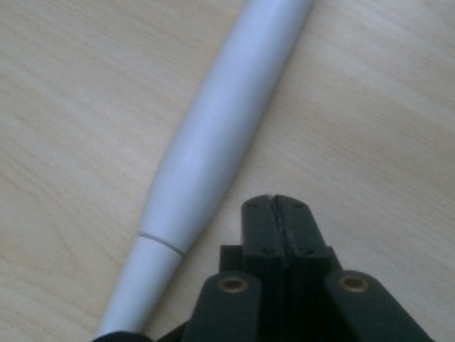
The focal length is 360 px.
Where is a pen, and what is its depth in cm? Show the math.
Pixel: (219, 142)
Opposite edges: (169, 150), (230, 180)
Size in pixels = √((230 − 169)² + (180 − 150)²) = 68 px
Actual size ≈ 2.5 cm
Depth = focal length × actual size / size in pixels = 360 × 2.5 / 68 = 13.2 cm
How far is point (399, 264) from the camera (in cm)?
13.2
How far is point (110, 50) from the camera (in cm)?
15.9
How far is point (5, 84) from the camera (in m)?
0.151
